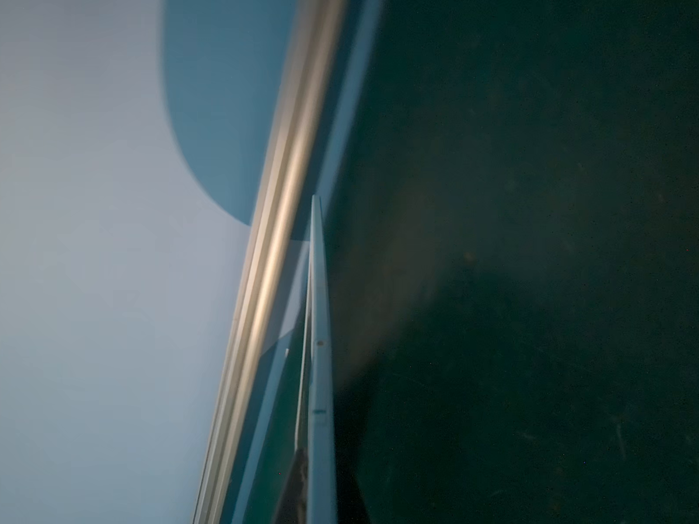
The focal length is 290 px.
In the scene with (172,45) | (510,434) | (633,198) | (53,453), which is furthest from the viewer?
(53,453)

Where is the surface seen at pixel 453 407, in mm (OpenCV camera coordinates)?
(69, 93, 201)

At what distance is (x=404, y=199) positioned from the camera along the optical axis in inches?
10.13

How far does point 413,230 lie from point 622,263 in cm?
12.3

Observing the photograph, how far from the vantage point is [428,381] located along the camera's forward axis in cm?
21.8

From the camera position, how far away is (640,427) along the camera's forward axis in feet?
0.455

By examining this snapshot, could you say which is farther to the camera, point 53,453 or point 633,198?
point 53,453

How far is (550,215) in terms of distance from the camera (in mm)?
177

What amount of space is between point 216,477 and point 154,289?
24.7 cm

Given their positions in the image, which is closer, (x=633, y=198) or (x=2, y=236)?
(x=633, y=198)

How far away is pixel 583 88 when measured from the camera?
17.6 cm

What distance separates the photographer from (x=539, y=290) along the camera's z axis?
0.175 m

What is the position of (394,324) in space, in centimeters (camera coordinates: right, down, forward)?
(3.6, 5.0, 24.8)

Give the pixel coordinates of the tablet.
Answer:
[319, 363]

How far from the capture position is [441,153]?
237mm

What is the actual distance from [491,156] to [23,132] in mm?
303

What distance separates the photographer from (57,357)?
0.214 metres
